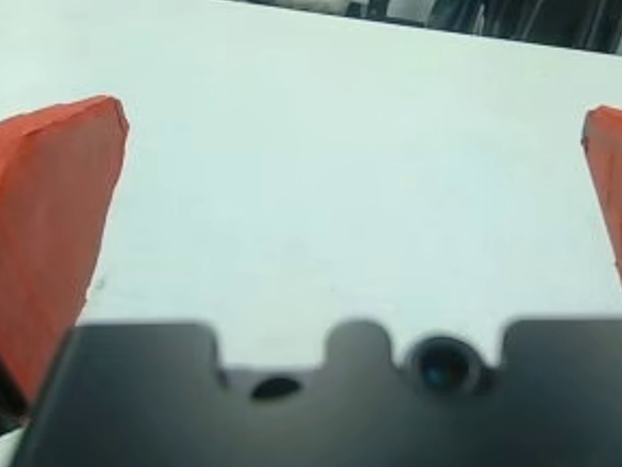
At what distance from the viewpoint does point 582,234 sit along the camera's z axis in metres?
0.332

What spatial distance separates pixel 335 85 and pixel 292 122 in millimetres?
103

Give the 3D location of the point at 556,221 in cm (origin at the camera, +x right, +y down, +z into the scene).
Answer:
(13.2, -0.6, 34.2)

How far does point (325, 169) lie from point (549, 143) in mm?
183

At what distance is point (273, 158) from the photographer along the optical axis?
0.371m

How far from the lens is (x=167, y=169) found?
343mm

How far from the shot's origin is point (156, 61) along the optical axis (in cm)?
50.3

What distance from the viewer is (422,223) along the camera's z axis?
32.3 cm

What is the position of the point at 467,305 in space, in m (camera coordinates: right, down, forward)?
(0.064, 0.030, 0.266)

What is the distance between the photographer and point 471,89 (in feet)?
1.795

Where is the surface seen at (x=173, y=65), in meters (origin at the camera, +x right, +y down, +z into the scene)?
(-0.106, -0.130, 0.503)

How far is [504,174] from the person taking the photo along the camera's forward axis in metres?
0.390

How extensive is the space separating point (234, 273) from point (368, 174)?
127 mm

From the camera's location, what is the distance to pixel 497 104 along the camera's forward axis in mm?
521

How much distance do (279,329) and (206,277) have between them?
41 mm

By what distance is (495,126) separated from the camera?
1.544ft
